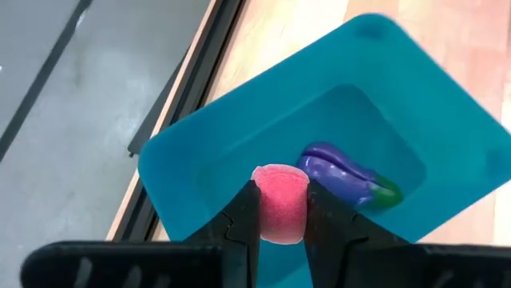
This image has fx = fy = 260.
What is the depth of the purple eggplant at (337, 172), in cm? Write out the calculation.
Real span ~ 6.6 cm
Opposite edges: (303, 152), (392, 206)
Apparent span = sqrt((392 - 303)**2 + (206 - 152)**2) = 104 px
Depth = focal length * real span / apparent span = 260 * 6.6 / 104 = 16.5 cm
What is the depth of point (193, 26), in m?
1.333
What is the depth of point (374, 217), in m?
0.178
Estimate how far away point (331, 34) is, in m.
0.167
